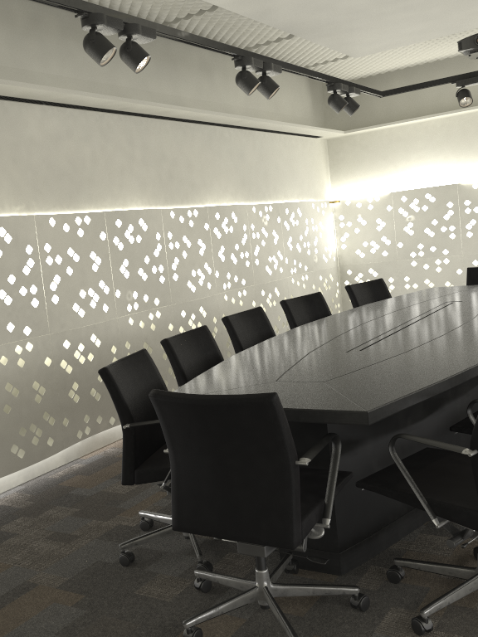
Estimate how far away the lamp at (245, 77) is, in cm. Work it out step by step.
Edge pixels: (242, 56), (250, 95)
Physical size ≈ 20.5 cm
Size in the image = sqrt((250 - 242)^2 + (95 - 56)^2) = 40 px
Focal length ≈ 740 px
Distance from the camera = focal length * physical size / size in the image = 740 * 20.5 / 40 = 379.2 cm
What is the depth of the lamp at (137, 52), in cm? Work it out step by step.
Edge pixels: (137, 23), (137, 73)
Physical size ≈ 20.4 cm
Size in the image = 73 - 23 = 50 px
Distance from the camera = focal length * physical size / size in the image = 740 * 20.4 / 50 = 301.9 cm
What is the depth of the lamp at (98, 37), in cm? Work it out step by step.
Edge pixels: (100, 13), (100, 66)
Physical size ≈ 20.3 cm
Size in the image = 66 - 13 = 53 px
Distance from the camera = focal length * physical size / size in the image = 740 * 20.3 / 53 = 283.4 cm
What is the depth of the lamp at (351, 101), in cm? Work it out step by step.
Edge pixels: (346, 85), (351, 115)
Physical size ≈ 20.3 cm
Size in the image = sqrt((351 - 346)^2 + (115 - 85)^2) = 30 px
Distance from the camera = focal length * physical size / size in the image = 740 * 20.3 / 30 = 500.7 cm
